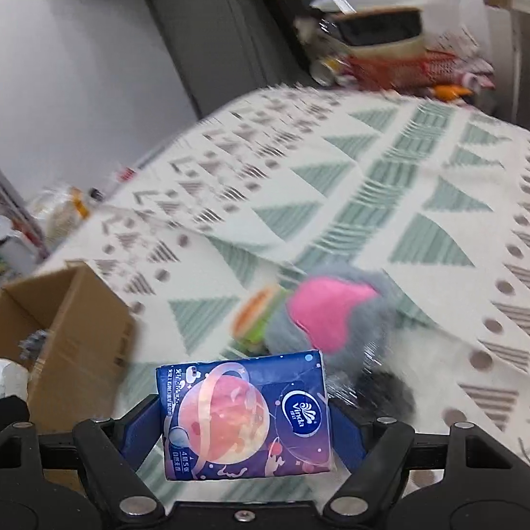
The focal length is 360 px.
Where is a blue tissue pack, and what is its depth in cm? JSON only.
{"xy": [246, 418], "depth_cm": 12.5}
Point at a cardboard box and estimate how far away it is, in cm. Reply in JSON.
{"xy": [77, 372], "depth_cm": 27.1}
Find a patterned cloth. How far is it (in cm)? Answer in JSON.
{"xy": [489, 224], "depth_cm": 28.2}
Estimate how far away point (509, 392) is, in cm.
19.9
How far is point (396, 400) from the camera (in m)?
0.200
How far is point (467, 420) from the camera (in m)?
0.206
